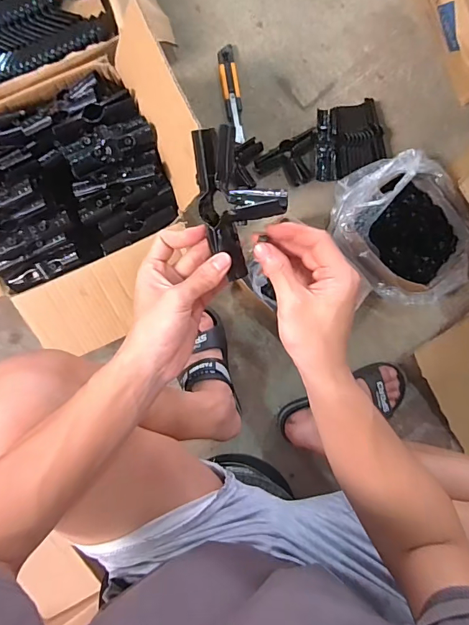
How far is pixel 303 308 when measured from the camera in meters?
0.349

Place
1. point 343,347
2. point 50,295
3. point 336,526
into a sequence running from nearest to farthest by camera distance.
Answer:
point 343,347, point 336,526, point 50,295

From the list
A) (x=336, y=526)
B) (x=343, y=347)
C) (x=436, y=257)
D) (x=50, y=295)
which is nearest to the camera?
(x=343, y=347)

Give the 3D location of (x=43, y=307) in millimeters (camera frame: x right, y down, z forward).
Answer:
(-310, -8, 658)

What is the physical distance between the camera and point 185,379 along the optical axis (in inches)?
29.00

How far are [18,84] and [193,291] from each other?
55.4 centimetres

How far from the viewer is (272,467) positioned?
80.1cm

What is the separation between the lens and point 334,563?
511 millimetres

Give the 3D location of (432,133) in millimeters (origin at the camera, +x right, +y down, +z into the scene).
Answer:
(384, -348, 811)

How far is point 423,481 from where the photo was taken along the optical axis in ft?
1.333

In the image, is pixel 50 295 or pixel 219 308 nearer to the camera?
pixel 50 295

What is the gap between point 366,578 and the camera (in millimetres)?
506

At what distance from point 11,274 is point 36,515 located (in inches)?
16.71

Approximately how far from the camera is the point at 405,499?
0.394m

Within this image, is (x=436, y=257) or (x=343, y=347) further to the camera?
(x=436, y=257)

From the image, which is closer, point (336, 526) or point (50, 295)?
point (336, 526)

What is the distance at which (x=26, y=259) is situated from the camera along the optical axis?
2.091ft

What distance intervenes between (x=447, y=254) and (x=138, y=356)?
2.127ft

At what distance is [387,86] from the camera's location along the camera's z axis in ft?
2.688

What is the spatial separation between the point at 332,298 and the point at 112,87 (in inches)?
22.56

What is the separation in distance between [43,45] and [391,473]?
2.792 feet

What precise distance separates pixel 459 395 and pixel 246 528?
504 millimetres

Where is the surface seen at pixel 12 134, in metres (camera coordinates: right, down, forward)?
(-0.356, -0.285, 0.648)
